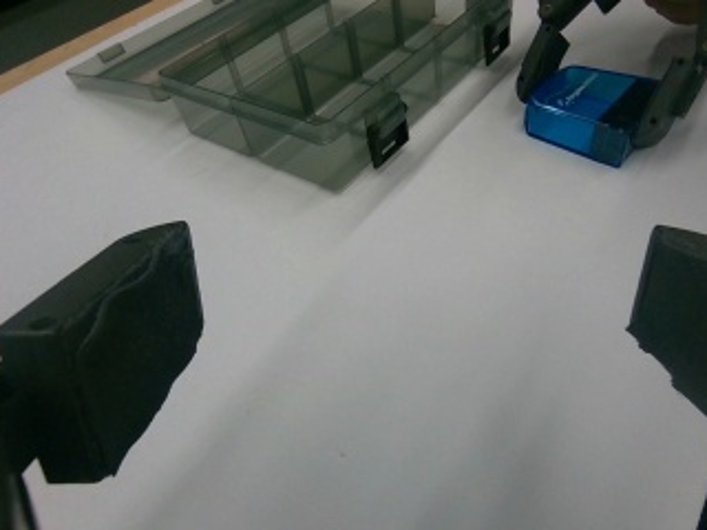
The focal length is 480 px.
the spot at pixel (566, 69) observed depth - 260 mm.
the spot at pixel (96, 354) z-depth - 68 mm.
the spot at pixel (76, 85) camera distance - 377 mm.
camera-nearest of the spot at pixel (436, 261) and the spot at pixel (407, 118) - The spot at pixel (436, 261).
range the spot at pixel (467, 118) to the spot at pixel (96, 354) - 250 mm.
